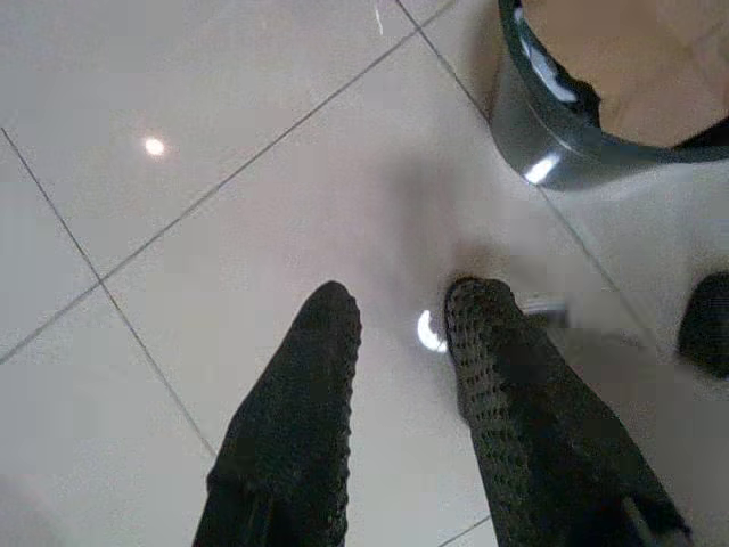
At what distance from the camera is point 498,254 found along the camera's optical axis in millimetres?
570

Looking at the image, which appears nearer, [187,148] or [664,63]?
[664,63]

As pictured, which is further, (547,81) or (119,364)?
(119,364)

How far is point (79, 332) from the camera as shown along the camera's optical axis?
63.0 cm

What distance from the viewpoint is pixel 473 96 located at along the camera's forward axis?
0.556 meters

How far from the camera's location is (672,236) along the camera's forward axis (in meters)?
0.534

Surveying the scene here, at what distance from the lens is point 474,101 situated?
0.556 metres

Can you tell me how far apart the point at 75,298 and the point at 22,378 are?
139mm

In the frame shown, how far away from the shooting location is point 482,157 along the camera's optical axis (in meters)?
0.564

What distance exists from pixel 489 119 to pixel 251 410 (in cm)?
55.3

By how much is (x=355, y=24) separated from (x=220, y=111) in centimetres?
20.3

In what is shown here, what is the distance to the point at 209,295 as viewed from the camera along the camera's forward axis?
604 mm

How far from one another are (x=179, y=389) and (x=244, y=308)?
5.64 inches

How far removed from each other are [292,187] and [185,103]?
18.1cm

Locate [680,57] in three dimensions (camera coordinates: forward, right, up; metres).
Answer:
(0.401, 0.271, 0.187)

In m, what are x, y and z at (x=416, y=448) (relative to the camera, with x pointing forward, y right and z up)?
(0.585, 0.060, -0.222)

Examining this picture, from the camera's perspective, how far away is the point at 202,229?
604 millimetres

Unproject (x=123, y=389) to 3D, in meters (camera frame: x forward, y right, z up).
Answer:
(0.624, -0.331, -0.158)

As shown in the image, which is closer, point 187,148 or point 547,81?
point 547,81

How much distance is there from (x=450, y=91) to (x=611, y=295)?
313 millimetres

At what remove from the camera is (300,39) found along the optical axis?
0.584 m
